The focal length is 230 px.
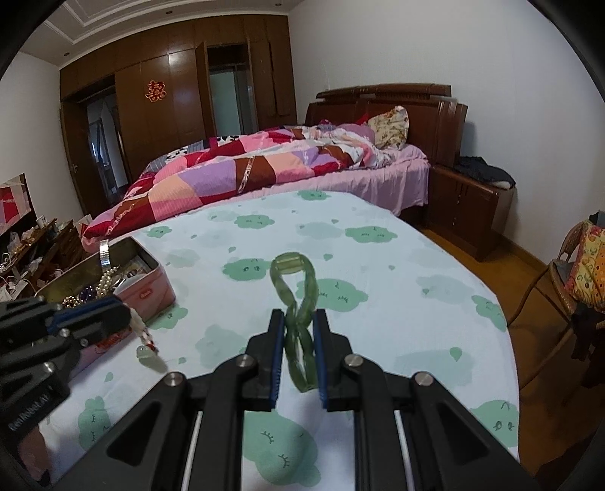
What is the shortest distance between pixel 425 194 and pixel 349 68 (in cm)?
176.8

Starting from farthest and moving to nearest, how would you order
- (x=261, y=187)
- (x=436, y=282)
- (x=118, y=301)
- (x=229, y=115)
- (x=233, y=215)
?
(x=229, y=115) > (x=261, y=187) > (x=233, y=215) > (x=436, y=282) > (x=118, y=301)

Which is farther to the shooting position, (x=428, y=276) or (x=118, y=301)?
(x=428, y=276)

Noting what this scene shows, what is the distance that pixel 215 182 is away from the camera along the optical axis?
0.904 metres

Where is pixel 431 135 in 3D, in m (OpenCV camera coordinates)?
(0.944, -0.848, 1.243)

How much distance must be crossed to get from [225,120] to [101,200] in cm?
256.9

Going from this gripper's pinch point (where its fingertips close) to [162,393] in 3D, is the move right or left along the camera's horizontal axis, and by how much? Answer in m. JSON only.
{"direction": "left", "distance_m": 0.044}

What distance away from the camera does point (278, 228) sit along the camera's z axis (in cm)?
34.7

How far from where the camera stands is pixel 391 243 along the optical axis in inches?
11.11

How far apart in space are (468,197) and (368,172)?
64.3 centimetres

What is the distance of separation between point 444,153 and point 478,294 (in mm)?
1496

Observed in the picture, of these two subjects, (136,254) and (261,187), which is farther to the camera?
(261,187)

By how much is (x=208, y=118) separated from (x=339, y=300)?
3262mm

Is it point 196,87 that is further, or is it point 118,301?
point 196,87

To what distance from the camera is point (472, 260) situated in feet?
3.754

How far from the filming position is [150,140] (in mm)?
2442

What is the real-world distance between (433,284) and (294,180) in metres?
0.934

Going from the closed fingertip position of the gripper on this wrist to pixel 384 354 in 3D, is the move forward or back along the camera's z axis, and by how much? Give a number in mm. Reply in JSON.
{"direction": "forward", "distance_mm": 34}

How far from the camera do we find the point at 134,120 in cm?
216.6

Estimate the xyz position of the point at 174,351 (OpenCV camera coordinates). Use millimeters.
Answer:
(-113, 88, 183)

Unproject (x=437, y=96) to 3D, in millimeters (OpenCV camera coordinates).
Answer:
(1049, -1192, 1150)

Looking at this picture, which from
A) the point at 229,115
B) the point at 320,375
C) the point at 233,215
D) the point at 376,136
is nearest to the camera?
the point at 320,375

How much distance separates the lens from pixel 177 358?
177mm

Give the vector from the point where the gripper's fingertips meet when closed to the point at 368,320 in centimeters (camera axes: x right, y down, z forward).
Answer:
(6.4, 1.9, 6.5)

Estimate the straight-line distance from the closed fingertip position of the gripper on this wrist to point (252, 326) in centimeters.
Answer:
9.1

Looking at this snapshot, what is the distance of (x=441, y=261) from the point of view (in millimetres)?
240

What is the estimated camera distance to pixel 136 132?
2.278m
